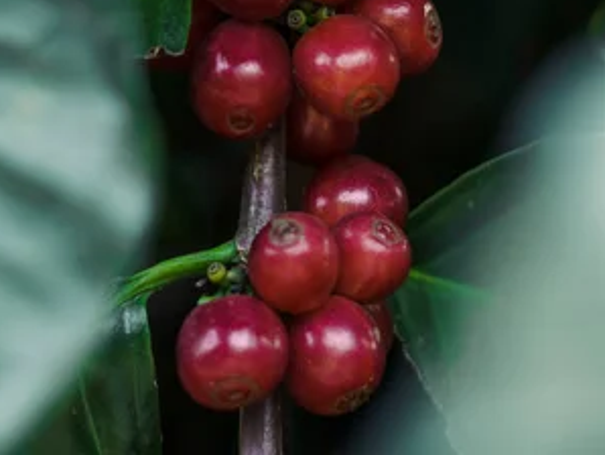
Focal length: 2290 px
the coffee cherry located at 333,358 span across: 0.016 meters
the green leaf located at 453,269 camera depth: 0.327 meters
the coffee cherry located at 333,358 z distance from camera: 0.299 meters
